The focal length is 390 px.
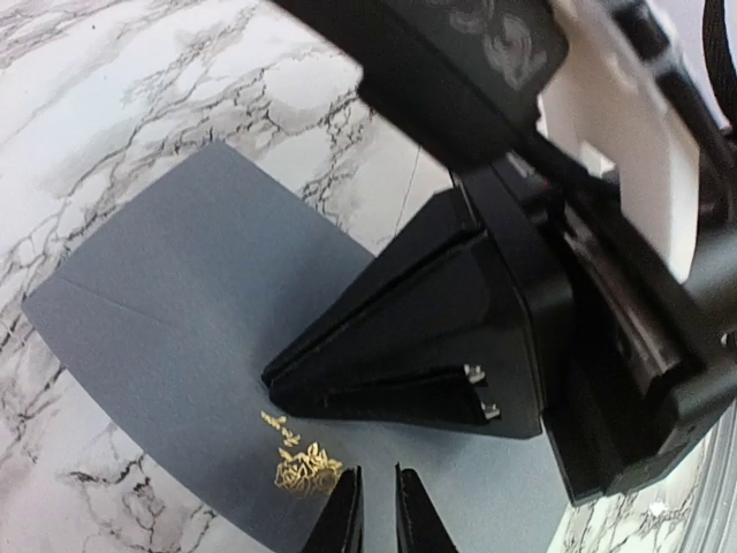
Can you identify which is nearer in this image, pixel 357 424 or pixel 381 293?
pixel 381 293

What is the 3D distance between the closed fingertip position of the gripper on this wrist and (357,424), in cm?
3.3

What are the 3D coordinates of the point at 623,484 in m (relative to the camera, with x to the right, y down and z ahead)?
(0.054, 0.043, 0.065)

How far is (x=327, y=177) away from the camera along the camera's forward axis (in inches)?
6.52

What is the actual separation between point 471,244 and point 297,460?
8.6cm

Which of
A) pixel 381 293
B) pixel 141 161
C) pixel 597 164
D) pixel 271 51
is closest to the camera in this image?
pixel 597 164

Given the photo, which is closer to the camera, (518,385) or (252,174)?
(518,385)

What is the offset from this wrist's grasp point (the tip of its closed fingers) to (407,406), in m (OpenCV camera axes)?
(0.008, -0.018, 0.015)

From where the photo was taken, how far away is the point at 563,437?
0.086 metres

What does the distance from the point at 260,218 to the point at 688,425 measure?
0.483 feet

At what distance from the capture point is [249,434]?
0.113 m

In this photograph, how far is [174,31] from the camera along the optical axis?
18.0cm

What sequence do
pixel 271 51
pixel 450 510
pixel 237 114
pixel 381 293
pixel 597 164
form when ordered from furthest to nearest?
pixel 271 51, pixel 237 114, pixel 450 510, pixel 381 293, pixel 597 164

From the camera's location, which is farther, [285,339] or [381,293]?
[285,339]

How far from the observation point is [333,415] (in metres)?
0.113

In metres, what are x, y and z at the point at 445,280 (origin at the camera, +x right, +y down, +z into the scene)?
(0.014, -0.001, 0.078)

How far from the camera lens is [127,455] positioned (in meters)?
0.099

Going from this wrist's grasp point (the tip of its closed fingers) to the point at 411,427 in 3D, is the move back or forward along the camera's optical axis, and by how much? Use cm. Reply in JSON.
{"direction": "forward", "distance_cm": 3.6}

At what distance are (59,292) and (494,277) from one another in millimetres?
143

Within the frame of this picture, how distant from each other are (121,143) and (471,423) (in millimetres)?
178

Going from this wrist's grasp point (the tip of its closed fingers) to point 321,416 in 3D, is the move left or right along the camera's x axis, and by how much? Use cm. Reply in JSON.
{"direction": "left", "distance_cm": 1.7}

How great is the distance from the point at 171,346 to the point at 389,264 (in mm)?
80

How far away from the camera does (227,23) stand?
0.640 ft

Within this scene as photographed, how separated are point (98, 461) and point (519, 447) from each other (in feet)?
0.504

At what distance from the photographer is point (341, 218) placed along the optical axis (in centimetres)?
15.9

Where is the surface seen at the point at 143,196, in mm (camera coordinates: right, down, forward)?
(-93, -35, 135)

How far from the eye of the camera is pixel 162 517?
9.4 centimetres
